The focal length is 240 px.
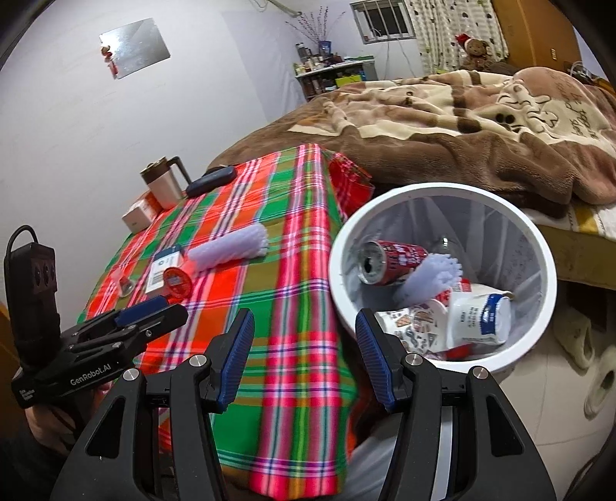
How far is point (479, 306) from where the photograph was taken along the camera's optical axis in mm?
181

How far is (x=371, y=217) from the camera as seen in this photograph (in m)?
0.277

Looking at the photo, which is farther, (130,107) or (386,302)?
(130,107)

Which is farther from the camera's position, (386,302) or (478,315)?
(386,302)

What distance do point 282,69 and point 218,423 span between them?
2.471m

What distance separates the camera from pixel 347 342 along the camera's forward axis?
0.647 feet

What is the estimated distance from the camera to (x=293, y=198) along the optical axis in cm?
36.3

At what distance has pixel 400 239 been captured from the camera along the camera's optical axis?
29.7 centimetres

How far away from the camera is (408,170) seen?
0.445 metres

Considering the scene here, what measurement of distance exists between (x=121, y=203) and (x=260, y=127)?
1202mm

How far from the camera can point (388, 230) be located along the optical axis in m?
0.290

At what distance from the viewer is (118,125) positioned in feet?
2.669

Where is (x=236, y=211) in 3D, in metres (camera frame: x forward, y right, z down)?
(0.404, -0.116, -0.077)

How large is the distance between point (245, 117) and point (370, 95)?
1.024m

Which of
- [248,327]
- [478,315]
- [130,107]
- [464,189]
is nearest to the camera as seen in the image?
[248,327]

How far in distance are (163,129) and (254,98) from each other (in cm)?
83.9

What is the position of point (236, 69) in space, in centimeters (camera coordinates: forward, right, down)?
(133.8, -49.7, -141.0)

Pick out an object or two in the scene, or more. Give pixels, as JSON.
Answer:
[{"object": "bin", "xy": [546, 278]}]
